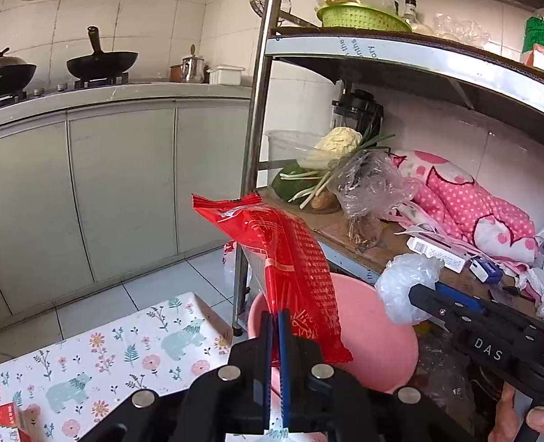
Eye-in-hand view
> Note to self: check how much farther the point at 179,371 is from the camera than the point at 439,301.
9.5 cm
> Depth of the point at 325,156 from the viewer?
54.6 cm
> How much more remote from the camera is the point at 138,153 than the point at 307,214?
27.1 cm
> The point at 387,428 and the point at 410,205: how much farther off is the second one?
53.8 cm
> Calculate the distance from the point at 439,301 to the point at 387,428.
15.2 cm
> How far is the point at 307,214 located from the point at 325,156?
13.4 cm
